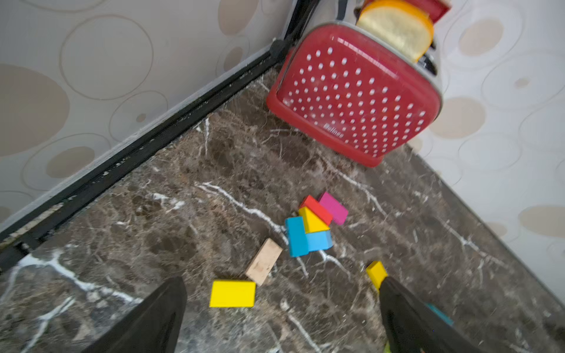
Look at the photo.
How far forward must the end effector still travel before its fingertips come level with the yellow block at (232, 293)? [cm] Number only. 12
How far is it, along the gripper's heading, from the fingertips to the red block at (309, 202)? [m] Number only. 0.24
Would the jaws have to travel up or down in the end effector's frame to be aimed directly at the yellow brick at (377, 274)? down
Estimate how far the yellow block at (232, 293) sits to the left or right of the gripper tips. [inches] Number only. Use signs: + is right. -3
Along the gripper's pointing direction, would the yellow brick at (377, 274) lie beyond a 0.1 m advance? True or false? True.
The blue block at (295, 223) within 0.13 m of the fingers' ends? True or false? False.
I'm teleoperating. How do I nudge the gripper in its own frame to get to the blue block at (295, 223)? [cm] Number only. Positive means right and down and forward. (3, 13, 21)
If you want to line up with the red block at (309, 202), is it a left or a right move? right
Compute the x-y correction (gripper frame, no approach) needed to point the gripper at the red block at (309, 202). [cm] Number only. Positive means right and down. (5, 12)
